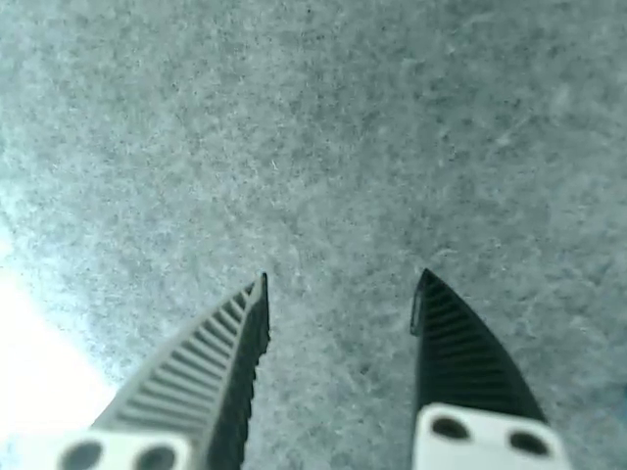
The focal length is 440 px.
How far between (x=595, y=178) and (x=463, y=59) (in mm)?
78

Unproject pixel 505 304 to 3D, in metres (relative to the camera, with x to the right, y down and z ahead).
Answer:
(0.088, 0.031, 0.203)

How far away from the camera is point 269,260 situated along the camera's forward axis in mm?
194

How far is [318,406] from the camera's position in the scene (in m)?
0.211

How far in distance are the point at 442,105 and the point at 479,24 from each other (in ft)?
0.110

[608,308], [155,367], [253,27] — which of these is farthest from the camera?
[608,308]

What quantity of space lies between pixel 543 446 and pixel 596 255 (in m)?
0.160

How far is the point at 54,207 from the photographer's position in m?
0.186

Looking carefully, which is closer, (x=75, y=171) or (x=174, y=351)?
(x=174, y=351)

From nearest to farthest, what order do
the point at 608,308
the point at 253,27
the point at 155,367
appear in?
the point at 155,367
the point at 253,27
the point at 608,308

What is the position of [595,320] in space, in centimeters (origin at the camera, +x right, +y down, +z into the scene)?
(13.2, 3.9, 20.7)

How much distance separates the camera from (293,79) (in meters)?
0.179

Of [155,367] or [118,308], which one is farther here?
[118,308]

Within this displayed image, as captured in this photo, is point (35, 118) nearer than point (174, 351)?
No

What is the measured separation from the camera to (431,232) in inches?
7.64

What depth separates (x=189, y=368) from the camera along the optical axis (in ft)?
0.304

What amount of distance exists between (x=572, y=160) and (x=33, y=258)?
0.770 ft

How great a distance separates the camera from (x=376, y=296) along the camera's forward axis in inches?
7.84

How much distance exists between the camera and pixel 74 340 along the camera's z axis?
199 millimetres

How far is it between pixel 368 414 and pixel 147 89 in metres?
0.175

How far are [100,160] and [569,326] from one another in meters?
0.221

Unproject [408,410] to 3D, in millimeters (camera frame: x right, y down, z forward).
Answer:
(46, 83, 213)

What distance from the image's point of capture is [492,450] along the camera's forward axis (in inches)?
2.70
